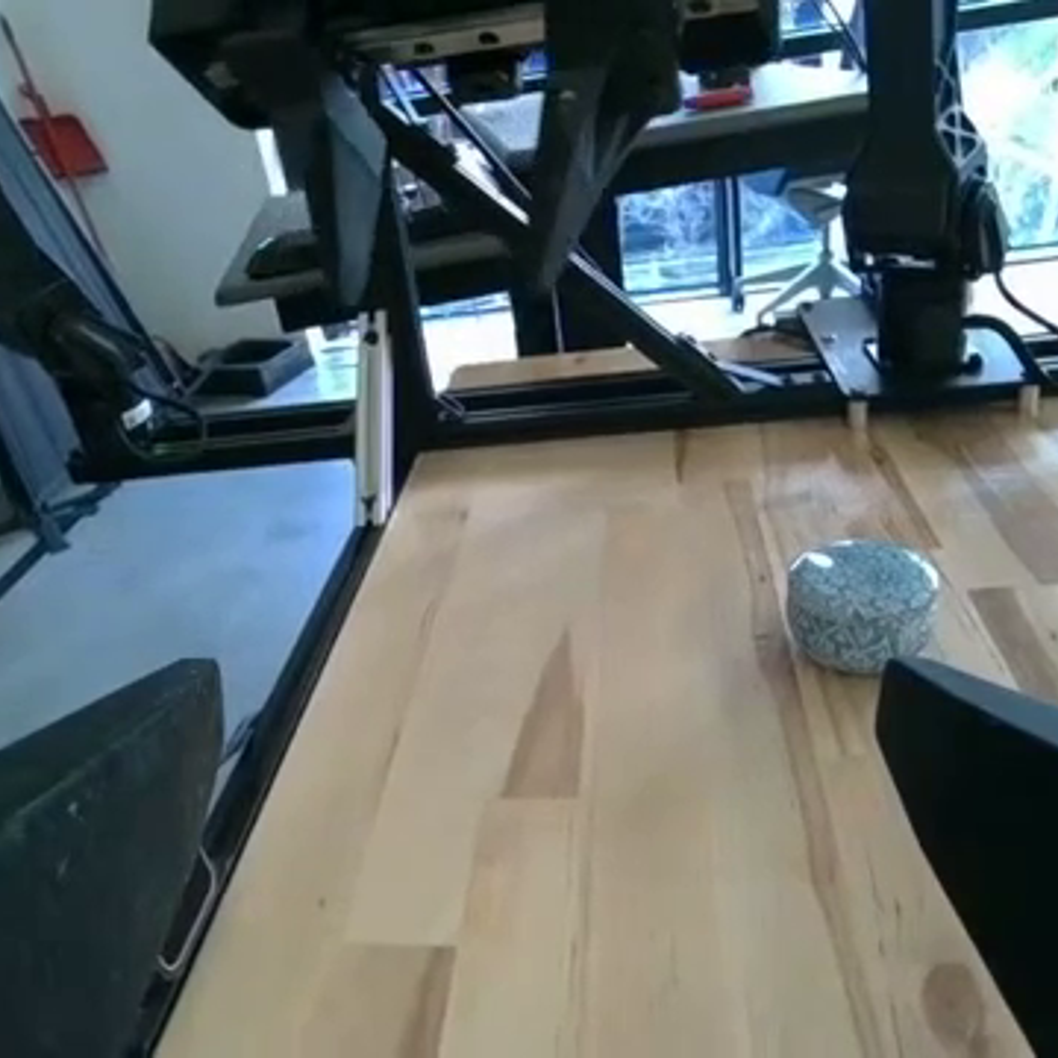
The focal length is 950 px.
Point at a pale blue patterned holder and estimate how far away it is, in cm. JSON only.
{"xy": [862, 583], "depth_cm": 40.7}
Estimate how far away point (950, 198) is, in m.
0.570
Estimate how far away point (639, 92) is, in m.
0.272
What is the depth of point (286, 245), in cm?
104.5
